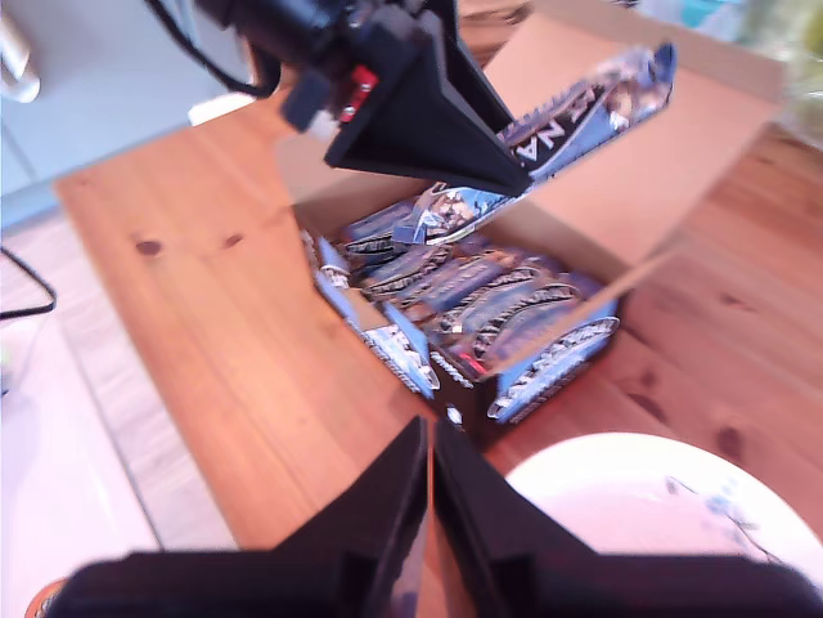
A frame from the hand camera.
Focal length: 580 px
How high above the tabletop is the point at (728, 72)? 17.1 cm
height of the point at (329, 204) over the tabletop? 7.3 cm
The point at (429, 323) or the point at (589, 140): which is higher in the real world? the point at (589, 140)
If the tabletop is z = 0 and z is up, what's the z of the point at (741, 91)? 16.3 cm
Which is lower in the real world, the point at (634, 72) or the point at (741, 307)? the point at (741, 307)
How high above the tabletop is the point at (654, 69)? 25.4 cm
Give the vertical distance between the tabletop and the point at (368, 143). 23.9 cm
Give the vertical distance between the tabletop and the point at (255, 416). 0.0 cm
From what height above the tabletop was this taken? 36.4 cm
